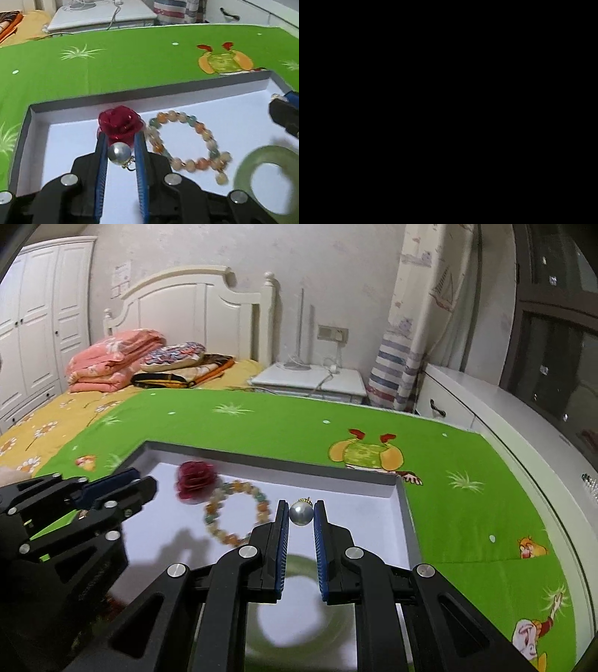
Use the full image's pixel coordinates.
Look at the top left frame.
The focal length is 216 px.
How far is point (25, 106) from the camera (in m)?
0.25
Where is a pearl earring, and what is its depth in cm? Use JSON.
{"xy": [119, 154], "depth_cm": 12.0}
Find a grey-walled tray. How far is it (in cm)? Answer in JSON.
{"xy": [38, 105], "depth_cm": 20.3}
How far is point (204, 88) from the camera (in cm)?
22.3
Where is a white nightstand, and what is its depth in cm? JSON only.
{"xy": [101, 17], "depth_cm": 99.9}
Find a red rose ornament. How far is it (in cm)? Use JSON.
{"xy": [121, 124], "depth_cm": 18.6}
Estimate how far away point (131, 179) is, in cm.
16.4
